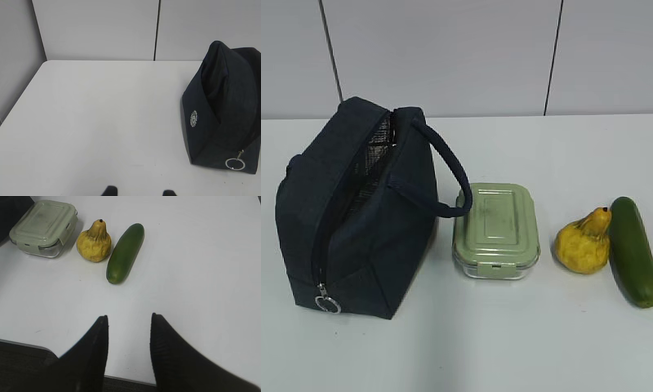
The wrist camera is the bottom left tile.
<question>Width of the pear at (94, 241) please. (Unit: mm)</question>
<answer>It measures about 71 millimetres.</answer>
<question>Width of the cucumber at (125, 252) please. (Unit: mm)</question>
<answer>It measures about 52 millimetres.</answer>
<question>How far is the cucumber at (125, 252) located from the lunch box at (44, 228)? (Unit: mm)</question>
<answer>The distance is about 169 millimetres.</answer>
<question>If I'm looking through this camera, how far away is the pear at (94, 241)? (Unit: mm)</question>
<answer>It's roughly 394 millimetres from the lens.</answer>
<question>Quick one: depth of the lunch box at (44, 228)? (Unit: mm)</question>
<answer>Its depth is about 403 millimetres.</answer>
